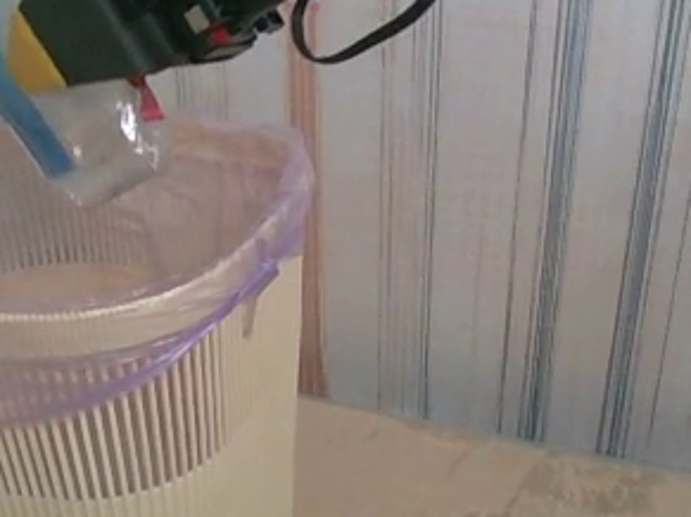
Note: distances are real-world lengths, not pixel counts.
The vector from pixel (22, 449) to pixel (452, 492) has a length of 15.5 inches.
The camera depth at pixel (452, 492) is 28.6 inches.
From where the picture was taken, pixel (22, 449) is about 16.5 inches away.
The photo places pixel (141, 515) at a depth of 17.5 inches.
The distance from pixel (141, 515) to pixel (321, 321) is 18.1 inches.
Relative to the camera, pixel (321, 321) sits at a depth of 35.2 inches.
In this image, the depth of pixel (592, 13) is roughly 27.0 inches.
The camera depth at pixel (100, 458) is 16.5 inches.
